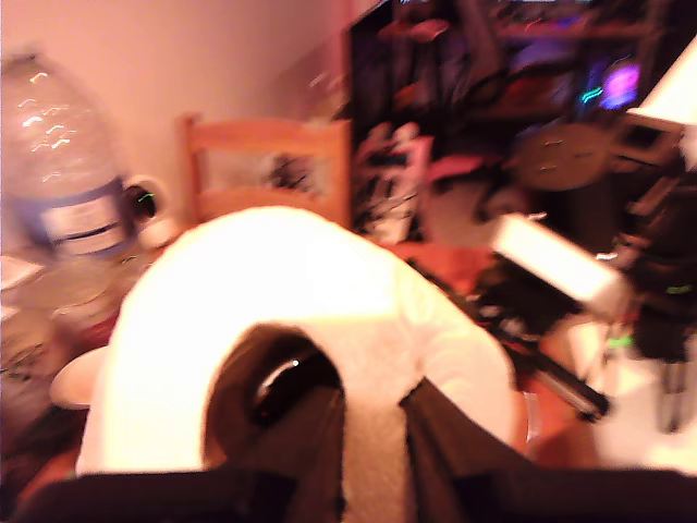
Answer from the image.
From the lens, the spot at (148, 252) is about 80 cm away.
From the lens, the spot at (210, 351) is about 10 cm away.
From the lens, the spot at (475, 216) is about 273 cm away.
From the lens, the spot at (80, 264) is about 59 cm away.
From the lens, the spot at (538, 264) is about 29 cm away.
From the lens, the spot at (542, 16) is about 337 cm away.
